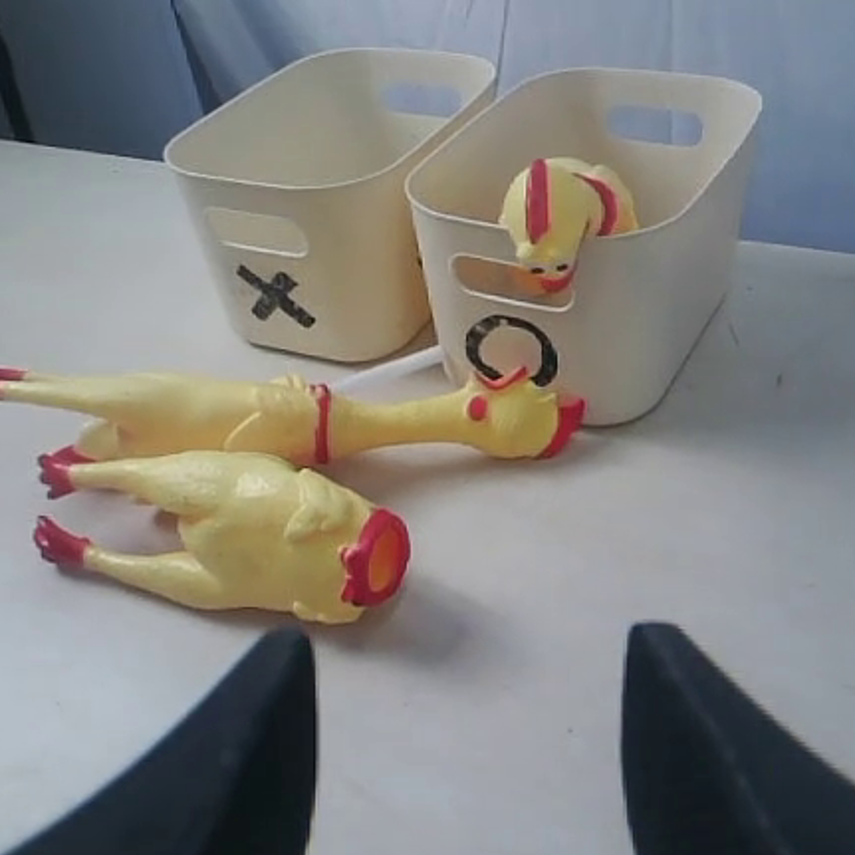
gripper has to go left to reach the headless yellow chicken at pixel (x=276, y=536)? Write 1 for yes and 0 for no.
1
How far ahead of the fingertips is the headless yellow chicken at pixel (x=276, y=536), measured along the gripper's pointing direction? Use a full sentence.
The along-axis distance from the fingertips to the headless yellow chicken at pixel (x=276, y=536) works out to 337 millimetres.
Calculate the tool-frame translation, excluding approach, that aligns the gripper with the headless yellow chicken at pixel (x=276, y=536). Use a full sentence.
To center the headless yellow chicken at pixel (x=276, y=536) on the tool axis, the gripper moves 91 millimetres to the left and 145 millimetres down.
